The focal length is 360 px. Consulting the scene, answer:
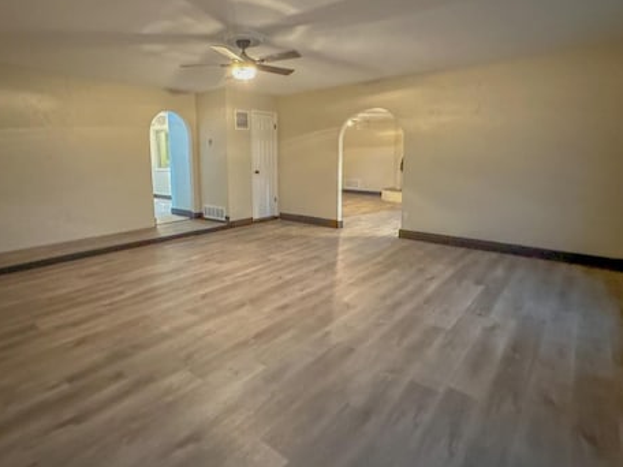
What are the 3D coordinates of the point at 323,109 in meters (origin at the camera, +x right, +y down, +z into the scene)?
(0.17, -2.33, 6.65)

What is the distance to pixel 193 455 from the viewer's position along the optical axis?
5.68 feet

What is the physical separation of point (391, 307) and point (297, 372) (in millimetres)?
1332

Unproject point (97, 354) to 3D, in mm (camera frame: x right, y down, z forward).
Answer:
(-1532, 854, 2477)

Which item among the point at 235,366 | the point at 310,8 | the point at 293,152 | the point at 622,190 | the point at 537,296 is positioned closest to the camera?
the point at 235,366

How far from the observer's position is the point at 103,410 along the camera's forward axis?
1965 millimetres

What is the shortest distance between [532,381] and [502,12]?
295 centimetres

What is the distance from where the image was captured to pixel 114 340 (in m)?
2.67

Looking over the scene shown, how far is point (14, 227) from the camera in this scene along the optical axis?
449 cm

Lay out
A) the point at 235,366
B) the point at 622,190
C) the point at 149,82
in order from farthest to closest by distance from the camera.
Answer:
the point at 149,82 > the point at 622,190 > the point at 235,366

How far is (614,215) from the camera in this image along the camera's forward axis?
4.63 meters

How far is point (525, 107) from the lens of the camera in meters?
4.87

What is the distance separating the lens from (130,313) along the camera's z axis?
10.3 ft

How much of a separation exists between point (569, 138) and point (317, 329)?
398cm

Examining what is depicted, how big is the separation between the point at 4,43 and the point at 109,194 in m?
2.57

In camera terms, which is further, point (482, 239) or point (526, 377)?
point (482, 239)

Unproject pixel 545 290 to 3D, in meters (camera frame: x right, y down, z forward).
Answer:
(2.32, 0.55, 4.02)

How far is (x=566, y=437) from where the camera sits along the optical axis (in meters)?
2.02

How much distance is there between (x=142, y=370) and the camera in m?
2.33

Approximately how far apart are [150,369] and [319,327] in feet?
4.29

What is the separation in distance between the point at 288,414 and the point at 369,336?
1.06 m

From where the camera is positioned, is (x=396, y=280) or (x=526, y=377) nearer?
(x=526, y=377)

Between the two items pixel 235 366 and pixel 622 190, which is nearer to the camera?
pixel 235 366
